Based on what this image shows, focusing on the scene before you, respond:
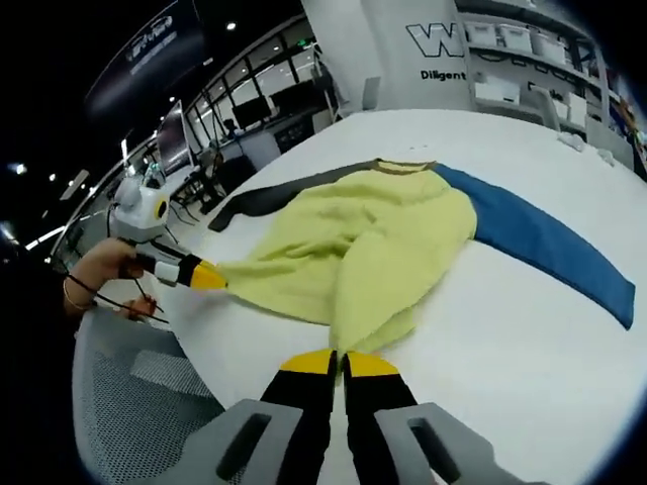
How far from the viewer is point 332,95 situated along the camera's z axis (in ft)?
6.704

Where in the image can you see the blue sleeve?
(546, 243)

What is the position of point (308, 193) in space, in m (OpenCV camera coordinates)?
(-0.049, -0.111, 0.384)

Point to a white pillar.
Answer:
(404, 52)

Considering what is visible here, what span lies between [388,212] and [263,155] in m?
2.256

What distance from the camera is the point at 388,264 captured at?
19.0 centimetres

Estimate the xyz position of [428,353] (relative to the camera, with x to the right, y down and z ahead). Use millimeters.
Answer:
(79, 85, 155)

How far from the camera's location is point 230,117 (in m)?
3.912

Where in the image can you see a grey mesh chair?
(132, 404)

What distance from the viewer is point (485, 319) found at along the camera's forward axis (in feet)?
0.506

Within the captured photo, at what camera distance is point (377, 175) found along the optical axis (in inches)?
14.59

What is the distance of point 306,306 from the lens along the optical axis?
0.729 ft

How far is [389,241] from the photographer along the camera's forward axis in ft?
0.684

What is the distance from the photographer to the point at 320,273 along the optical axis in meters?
0.245

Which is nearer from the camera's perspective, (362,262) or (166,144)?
(362,262)

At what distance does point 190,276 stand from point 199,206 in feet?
12.315

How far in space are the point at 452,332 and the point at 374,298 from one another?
0.261ft

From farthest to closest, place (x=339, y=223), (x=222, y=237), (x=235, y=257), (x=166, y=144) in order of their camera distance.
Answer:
(x=166, y=144) → (x=222, y=237) → (x=235, y=257) → (x=339, y=223)

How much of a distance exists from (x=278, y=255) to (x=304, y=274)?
59mm

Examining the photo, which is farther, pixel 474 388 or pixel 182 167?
pixel 182 167
